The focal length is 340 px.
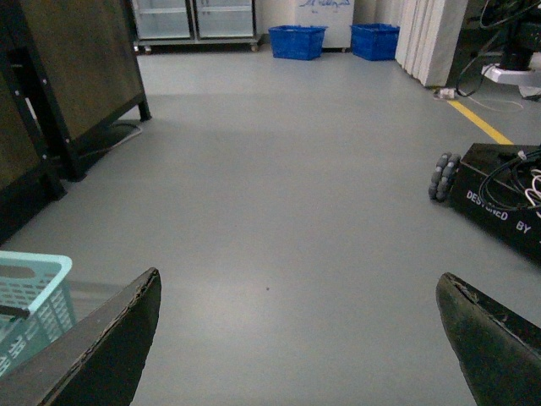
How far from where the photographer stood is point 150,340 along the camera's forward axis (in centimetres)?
9.1

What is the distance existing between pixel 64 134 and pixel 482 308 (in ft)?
4.596

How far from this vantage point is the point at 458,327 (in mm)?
88

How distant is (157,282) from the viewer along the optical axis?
9.5 cm

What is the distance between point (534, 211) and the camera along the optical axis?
0.790 m

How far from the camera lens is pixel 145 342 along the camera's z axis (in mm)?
88

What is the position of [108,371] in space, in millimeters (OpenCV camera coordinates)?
(-35, 36, 72)

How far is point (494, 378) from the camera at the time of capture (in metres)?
0.077

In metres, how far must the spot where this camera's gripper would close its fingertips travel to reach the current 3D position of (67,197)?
1.263

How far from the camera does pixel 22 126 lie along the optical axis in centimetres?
101.8

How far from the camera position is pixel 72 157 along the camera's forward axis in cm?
124.4

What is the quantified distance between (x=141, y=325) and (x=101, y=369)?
1.6cm

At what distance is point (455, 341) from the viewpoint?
8.9 centimetres

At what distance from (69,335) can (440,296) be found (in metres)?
0.096

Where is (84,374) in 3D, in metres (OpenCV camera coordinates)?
(-0.036, 0.032, 0.065)

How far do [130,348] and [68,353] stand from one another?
0.67 inches

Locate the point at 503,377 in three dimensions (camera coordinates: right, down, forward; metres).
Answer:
(0.052, 0.038, 0.074)
